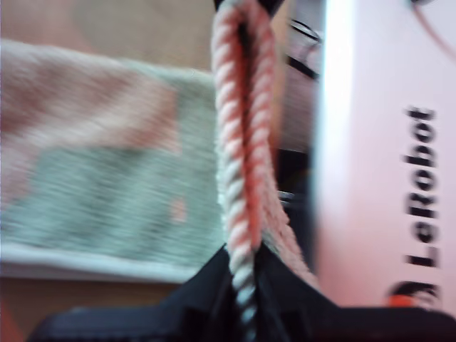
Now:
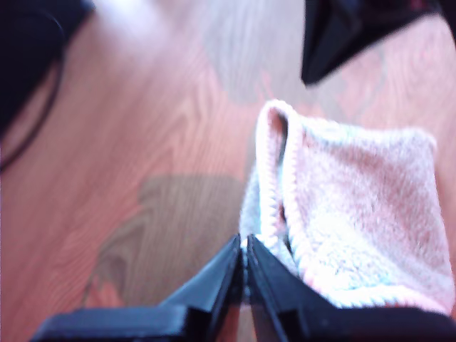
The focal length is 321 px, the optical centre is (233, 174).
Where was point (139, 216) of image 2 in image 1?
out of view
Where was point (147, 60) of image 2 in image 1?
out of view
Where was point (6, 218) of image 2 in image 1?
out of view
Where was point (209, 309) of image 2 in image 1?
on the gripper
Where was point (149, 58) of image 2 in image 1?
out of view
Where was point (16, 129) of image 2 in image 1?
out of view
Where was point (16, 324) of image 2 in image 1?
out of view
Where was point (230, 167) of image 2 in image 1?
out of view
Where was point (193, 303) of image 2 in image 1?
on the gripper
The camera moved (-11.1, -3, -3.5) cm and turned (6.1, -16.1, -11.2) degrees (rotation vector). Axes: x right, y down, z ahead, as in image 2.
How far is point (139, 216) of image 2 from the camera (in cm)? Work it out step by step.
Same point in image 1: out of view, so can't triangulate
Estimated depth ≈ 27.7 cm
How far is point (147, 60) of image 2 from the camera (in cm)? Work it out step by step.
Same point in image 1: out of view, so can't triangulate
Estimated depth ≈ 32.8 cm
